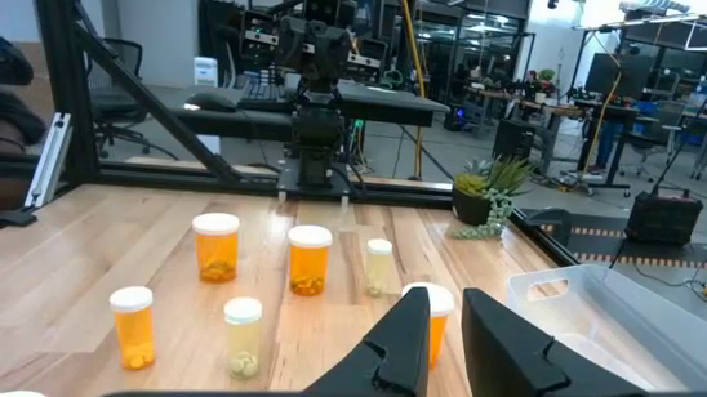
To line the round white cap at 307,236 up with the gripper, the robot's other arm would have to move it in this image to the right.
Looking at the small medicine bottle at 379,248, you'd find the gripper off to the right in this shot.
